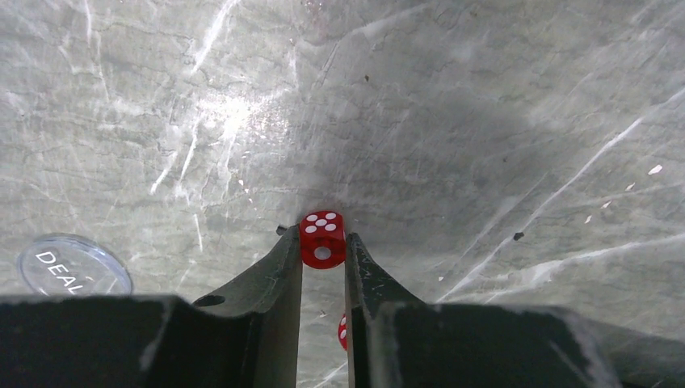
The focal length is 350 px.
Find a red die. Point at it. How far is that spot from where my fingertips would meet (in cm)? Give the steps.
Where the fingertips would meet: at (327, 237), depth ≈ 14.9 cm
Red die: at (321, 225), depth ≈ 14.0 cm
Ahead = object depth - fingertip depth = 14.0 - 14.9 = -0.9 cm
Right of the fingertips ≈ -0.2 cm
Down from the fingertips ≈ -0.6 cm
Distance = √(ahead² + right² + down²) = √((-0.9)² + (-0.2)² + (-0.6)²) = 1.1 cm
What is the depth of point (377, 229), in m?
0.15
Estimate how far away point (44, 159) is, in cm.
13.9
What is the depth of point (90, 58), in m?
0.12
